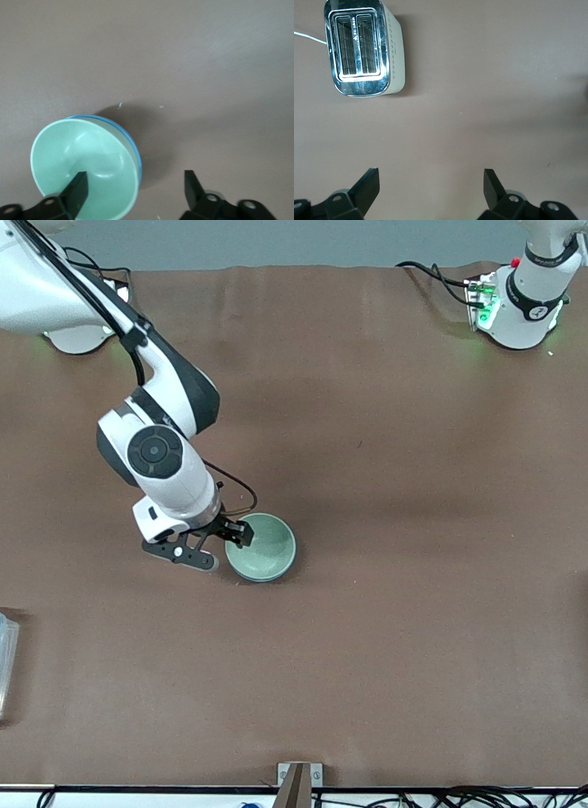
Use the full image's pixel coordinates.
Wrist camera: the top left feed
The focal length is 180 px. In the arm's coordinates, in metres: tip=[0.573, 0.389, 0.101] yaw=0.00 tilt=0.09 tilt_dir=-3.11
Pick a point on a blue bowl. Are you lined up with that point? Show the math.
Blue bowl: at (131, 140)
Going straight down, the gripper lands at: (146, 142)
Error right in the picture ≈ -0.015 m
Error up in the picture ≈ 0.017 m
Picture right, in the arm's axes = (cos(yaw), sin(yaw)) = (cos(0.00), sin(0.00)) = (1.000, 0.000)
Picture up, in the arm's axes = (-sin(yaw), cos(yaw)) = (0.000, 1.000)
Move = error right × picture right + error up × picture up = -0.015 × (1.000, 0.000) + 0.017 × (0.000, 1.000) = (-0.015, 0.017) m
New position = tip + move = (0.573, 0.389) + (-0.015, 0.017) = (0.558, 0.406) m
Length of the move = √((-0.015)² + 0.017²) = 0.023 m
Lined up (within 0.02 m)? 0.023 ≥ 0.02, so no
